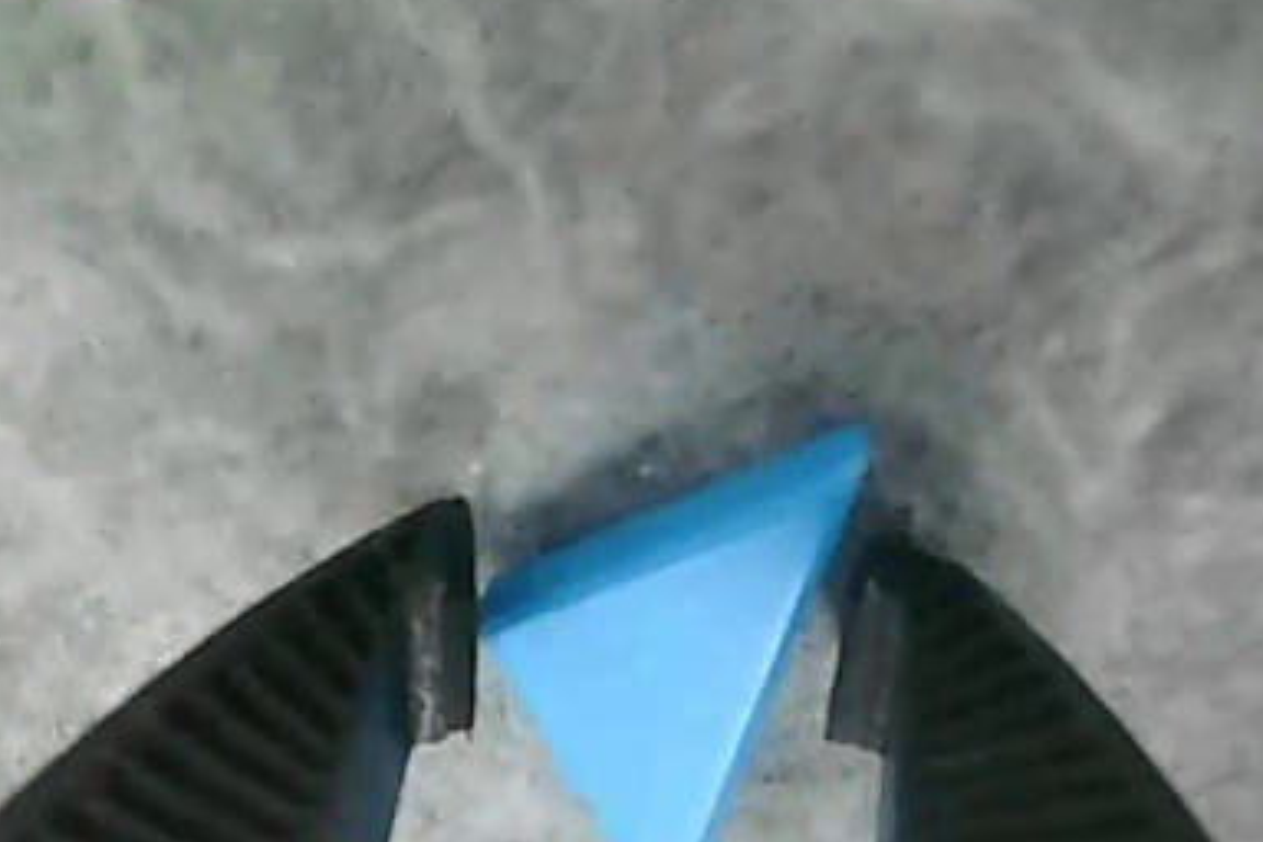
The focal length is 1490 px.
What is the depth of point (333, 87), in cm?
11.1
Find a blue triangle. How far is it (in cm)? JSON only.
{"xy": [672, 666], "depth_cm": 11.4}
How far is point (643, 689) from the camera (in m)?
0.12
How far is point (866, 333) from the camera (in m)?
0.11
